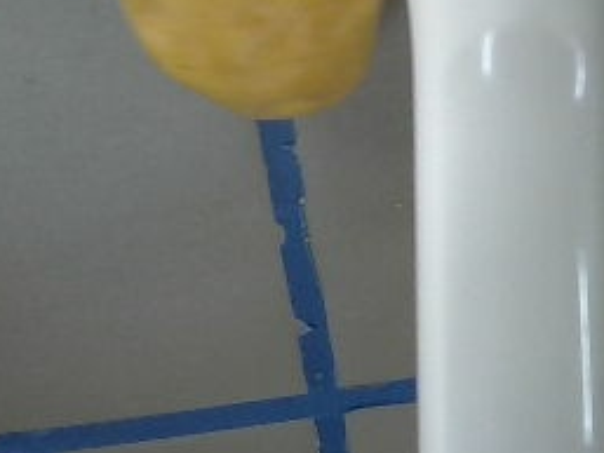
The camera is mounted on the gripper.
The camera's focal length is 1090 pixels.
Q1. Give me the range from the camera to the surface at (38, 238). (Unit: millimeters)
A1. It's roughly 315 millimeters from the lens.

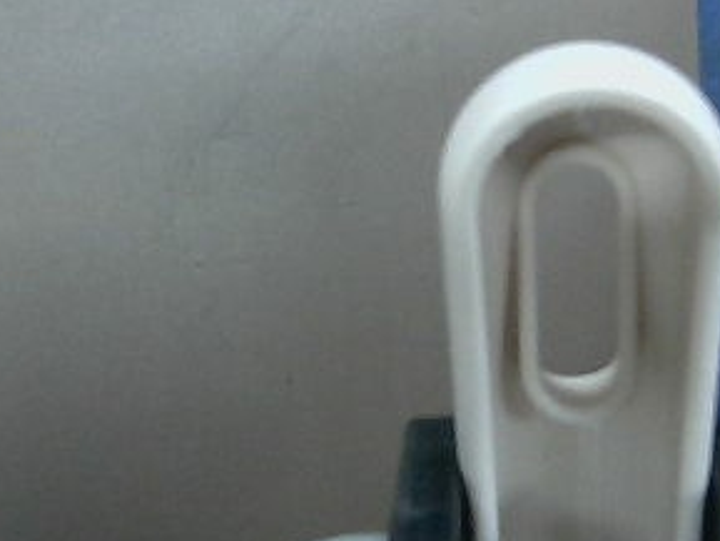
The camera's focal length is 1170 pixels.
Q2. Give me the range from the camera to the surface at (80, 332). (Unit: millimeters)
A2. It's roughly 290 millimeters from the lens.

